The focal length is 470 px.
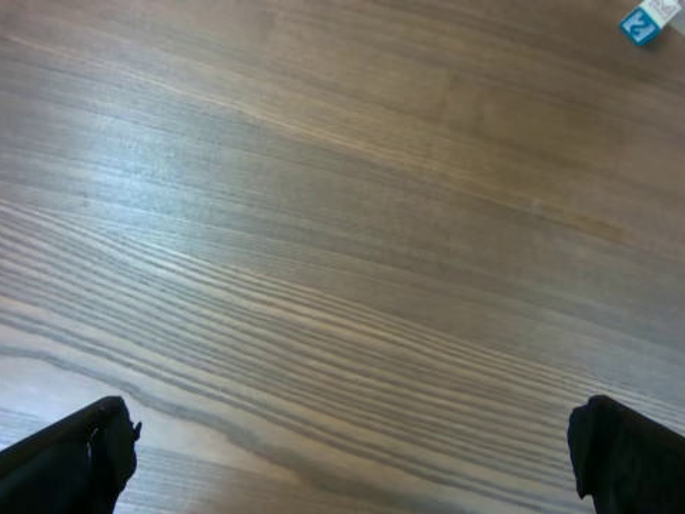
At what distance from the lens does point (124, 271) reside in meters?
0.376

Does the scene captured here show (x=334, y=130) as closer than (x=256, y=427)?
No

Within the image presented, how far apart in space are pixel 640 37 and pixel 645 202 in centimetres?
15.4

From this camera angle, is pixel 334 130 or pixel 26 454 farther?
pixel 334 130

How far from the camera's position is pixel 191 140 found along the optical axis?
0.391 metres

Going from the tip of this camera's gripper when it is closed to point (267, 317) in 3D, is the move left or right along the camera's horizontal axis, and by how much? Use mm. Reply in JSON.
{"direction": "left", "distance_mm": 63}

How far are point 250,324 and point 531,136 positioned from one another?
0.296 meters

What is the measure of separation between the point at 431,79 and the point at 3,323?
40.5cm

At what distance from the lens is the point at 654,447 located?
2.84 inches

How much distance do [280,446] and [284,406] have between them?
0.031 m

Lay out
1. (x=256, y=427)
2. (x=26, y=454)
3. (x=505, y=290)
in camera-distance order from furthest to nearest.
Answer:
(x=505, y=290) > (x=256, y=427) > (x=26, y=454)

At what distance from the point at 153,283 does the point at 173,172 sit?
9.3cm

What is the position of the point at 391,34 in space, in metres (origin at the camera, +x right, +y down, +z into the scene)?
(0.045, -0.199, 0.413)

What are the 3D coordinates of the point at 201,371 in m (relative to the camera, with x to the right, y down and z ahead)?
(-0.111, 0.091, 0.372)

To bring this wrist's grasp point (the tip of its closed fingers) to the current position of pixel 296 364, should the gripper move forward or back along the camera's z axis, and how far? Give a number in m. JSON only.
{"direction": "forward", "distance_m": 0.282}

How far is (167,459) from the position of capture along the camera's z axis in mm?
364

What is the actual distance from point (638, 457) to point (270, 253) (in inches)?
12.99

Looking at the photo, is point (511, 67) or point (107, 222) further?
point (511, 67)

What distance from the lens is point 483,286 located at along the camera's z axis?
393mm

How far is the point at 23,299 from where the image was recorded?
1.213 ft

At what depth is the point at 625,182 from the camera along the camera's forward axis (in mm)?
411

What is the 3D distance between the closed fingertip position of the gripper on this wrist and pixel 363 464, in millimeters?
307

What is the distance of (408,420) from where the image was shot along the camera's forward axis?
377mm

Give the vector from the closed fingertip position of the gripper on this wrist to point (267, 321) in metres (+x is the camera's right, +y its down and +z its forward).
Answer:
(-0.063, 0.019, 0.284)

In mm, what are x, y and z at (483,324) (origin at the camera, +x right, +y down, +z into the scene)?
(120, 58, 389)

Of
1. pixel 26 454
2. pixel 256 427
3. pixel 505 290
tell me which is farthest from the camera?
pixel 505 290

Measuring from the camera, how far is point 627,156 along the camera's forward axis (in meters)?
0.414
